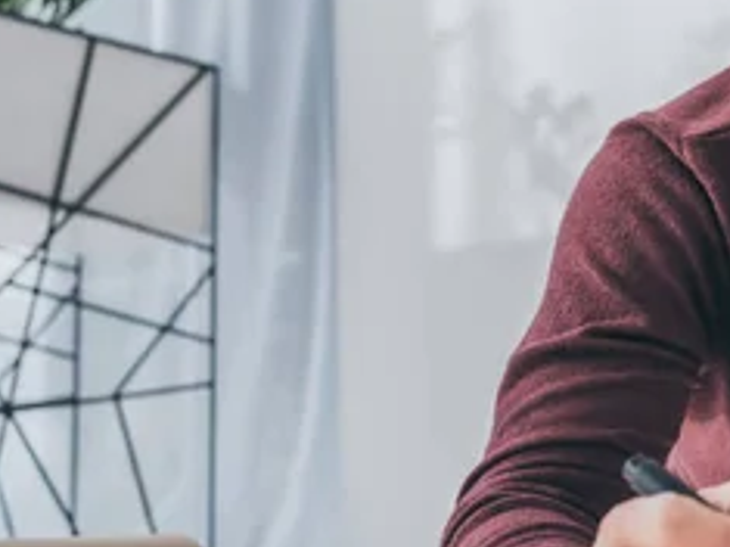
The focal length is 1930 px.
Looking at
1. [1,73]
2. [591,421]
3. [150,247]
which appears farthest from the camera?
[150,247]

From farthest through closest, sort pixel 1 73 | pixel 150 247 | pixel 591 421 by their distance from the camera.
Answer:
pixel 150 247, pixel 1 73, pixel 591 421

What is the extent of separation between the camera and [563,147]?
2.68m

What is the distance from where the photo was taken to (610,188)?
1148mm

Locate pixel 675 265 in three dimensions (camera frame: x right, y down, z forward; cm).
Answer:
(18, 0, 111)

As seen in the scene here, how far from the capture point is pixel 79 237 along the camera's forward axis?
7.61 feet

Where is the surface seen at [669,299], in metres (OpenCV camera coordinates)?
(0.17, 0.02, 1.10)

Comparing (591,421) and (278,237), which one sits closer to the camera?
(591,421)

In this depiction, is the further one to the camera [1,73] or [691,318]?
[1,73]

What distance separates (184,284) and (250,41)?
1.32 feet

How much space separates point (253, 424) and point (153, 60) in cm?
80

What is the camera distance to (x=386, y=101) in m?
2.92

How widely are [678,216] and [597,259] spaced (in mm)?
56

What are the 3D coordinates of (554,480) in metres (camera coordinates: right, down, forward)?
(0.10, 0.11, 1.01)

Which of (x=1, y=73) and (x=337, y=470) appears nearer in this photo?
(x=1, y=73)

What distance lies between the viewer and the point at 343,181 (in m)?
2.96

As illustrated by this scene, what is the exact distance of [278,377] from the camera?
2.95 meters

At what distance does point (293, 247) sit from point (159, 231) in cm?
63

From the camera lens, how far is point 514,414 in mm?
1063

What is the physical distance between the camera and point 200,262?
9.47 feet

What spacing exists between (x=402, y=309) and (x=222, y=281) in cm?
31

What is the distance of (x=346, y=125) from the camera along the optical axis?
296 cm

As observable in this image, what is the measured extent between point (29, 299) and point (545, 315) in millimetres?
1765
